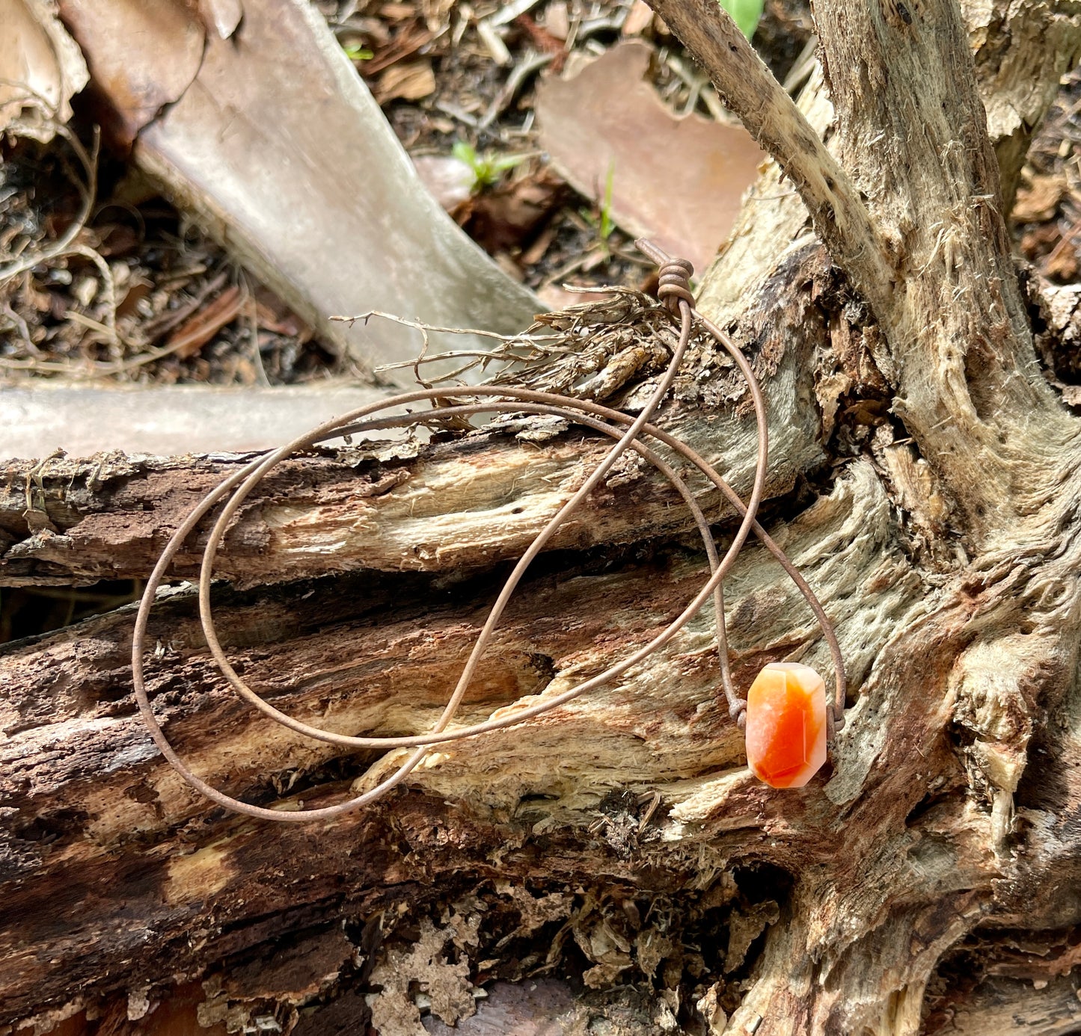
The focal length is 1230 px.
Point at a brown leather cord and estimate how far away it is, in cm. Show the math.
Location: (602, 469)
Opposite edges: (138, 696), (764, 442)
Span in pixels = √((764 − 138)² + (696 − 442)²) = 676 px
Real span ≈ 12.8 cm
Distance = focal length × real span / span in pixels = 1230 × 12.8 / 676 = 23.3 cm
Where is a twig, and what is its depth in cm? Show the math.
Location: (443, 330)
Opposite edges: (331, 318), (558, 337)
Span in pixels = √((558 − 331)² + (337 − 318)²) = 228 px
Real span ≈ 4.8 cm
Distance = focal length × real span / span in pixels = 1230 × 4.8 / 228 = 25.9 cm
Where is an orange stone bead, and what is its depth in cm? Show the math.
Location: (786, 724)
Opposite edges: (784, 786), (788, 662)
Span in pixels = √((788 − 784)² + (786 − 662)²) = 124 px
Real span ≈ 2.3 cm
Distance = focal length × real span / span in pixels = 1230 × 2.3 / 124 = 22.8 cm
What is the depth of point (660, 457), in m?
0.244
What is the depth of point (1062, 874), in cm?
23.4
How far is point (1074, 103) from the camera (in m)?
0.366
